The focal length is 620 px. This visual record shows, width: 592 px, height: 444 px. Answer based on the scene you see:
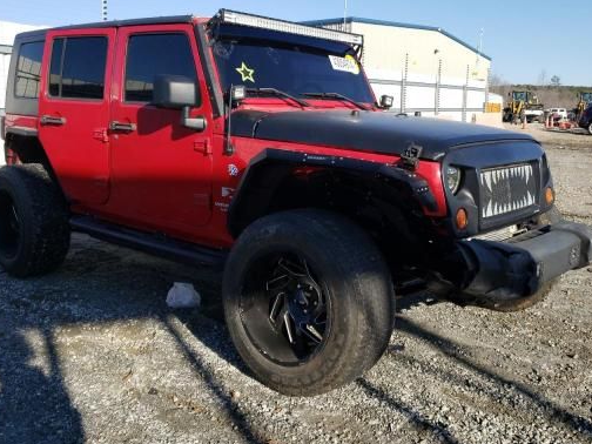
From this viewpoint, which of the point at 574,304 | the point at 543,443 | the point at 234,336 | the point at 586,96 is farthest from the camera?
the point at 586,96

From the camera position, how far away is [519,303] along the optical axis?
405cm

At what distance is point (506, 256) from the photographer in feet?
9.85

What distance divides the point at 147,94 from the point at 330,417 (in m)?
2.50

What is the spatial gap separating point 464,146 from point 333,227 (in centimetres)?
80

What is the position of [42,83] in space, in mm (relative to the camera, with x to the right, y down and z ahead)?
(-2127, -1161, 5223)

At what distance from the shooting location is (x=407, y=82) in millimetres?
21548

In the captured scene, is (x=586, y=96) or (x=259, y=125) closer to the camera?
(x=259, y=125)

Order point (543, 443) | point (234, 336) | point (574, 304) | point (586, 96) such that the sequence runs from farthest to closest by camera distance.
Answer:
1. point (586, 96)
2. point (574, 304)
3. point (234, 336)
4. point (543, 443)

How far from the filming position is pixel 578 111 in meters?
39.7

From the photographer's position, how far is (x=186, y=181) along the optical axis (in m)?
4.05

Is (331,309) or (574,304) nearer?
(331,309)

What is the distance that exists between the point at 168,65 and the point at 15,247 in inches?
95.5

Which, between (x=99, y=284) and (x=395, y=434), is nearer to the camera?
(x=395, y=434)

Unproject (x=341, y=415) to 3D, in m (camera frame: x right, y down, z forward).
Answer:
(0.23, 0.97, 3.14)

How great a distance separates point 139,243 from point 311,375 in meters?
1.79

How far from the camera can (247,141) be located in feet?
12.1

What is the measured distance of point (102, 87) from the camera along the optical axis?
4613mm

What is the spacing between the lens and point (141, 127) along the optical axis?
14.0 feet

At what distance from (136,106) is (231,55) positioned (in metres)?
0.80

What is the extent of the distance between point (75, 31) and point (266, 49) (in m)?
1.74

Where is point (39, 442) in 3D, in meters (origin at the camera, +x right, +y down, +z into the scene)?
(-1.17, 1.00, 2.87)

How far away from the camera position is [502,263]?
2.99 metres
